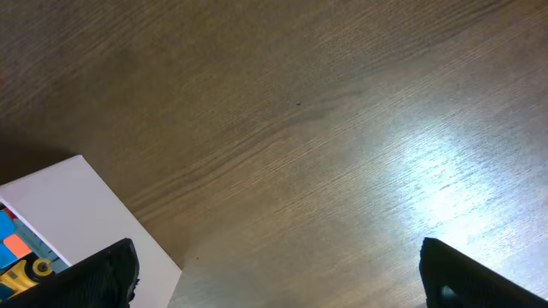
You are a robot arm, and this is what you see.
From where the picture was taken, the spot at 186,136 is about 30.7 centimeters away.
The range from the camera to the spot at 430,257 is 8.8 centimeters.
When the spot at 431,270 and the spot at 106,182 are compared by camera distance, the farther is the spot at 106,182.
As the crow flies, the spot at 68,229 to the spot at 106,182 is 7.5 centimeters.
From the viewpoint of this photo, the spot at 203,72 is 29.0 centimeters away.
